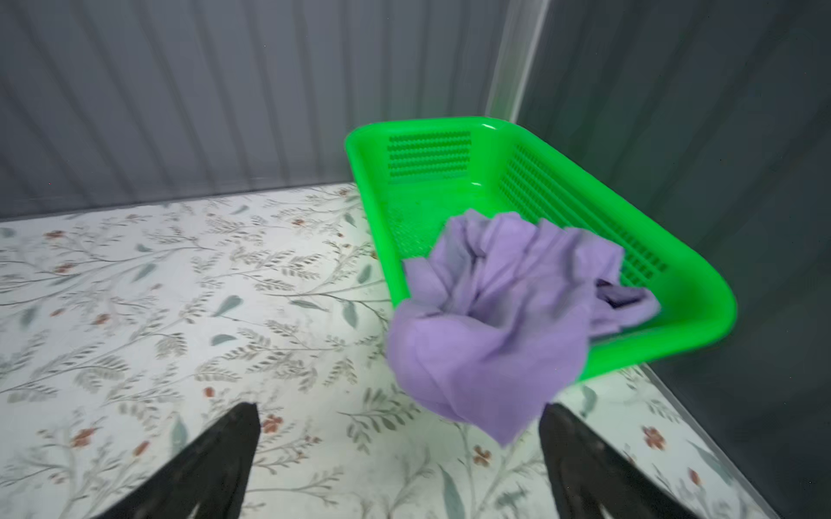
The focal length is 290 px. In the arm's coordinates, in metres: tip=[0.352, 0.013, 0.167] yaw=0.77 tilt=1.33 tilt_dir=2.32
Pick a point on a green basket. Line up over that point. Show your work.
Green basket: pixel (674, 338)
Going straight down, the gripper lands: below the image
Offset right in the image ≈ 0.187 m
Offset up in the image ≈ 0.071 m
Image right, in the arm's axes = (cos(yaw), sin(yaw)) = (cos(0.77), sin(0.77)) = (0.718, 0.696)
Image up, in the arm's axes = (-sin(yaw), cos(yaw)) = (-0.696, 0.718)
Move = offset right × image right + offset up × image up = 0.187 × (0.718, 0.696) + 0.071 × (-0.696, 0.718) = (0.085, 0.181) m
Goal = tip + move = (0.352, 0.013) + (0.085, 0.181) = (0.437, 0.194) m
Length of the move = √(0.085² + 0.181²) = 0.200 m
Lined up before the move (within 0.02 m)? 0.200 ≥ 0.02, so no
